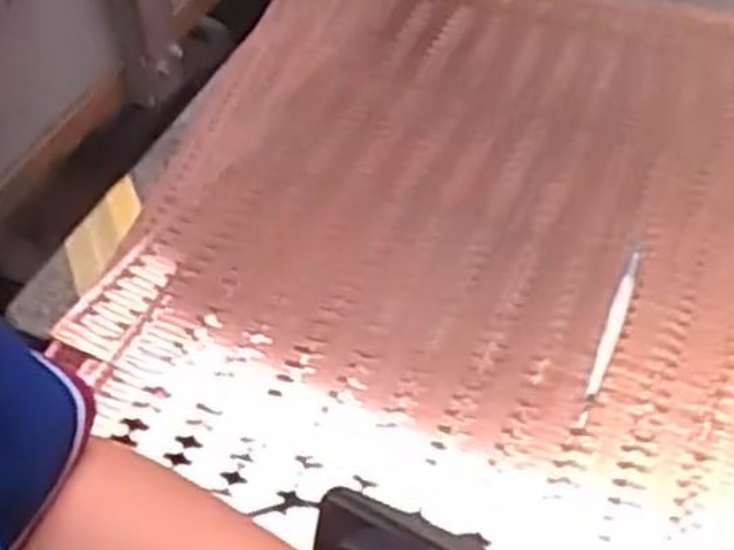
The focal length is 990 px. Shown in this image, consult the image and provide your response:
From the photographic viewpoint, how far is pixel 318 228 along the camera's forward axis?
25.51 inches

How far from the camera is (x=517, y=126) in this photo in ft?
2.322

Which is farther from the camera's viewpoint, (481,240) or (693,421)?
(481,240)

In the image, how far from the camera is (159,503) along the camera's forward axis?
1.264 ft

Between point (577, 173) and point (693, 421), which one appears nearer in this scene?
point (693, 421)

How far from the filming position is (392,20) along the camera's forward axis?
31.17 inches

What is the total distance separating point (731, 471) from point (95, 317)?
14.79 inches

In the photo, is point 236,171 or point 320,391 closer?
point 320,391

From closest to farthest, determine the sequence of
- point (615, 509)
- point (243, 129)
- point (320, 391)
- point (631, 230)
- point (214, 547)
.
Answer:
1. point (214, 547)
2. point (615, 509)
3. point (320, 391)
4. point (631, 230)
5. point (243, 129)

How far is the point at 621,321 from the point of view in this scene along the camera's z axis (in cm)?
58.1

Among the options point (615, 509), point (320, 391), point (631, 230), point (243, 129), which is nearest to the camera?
point (615, 509)

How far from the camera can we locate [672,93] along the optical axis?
738mm

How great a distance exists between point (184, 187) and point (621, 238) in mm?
299

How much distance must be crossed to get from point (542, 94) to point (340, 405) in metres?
0.296

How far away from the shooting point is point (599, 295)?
59.7 cm

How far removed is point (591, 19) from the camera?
787mm

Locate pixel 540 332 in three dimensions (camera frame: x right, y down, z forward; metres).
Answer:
(0.103, 0.034, 0.584)

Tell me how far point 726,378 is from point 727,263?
9.6 centimetres

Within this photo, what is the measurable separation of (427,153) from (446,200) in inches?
1.96

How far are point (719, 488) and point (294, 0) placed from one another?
56.0 centimetres

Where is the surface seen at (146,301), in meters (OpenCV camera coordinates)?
(-0.130, 0.015, 0.617)

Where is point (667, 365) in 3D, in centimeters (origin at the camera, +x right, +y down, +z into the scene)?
(17.5, 5.3, 56.1)

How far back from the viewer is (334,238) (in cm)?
64.5
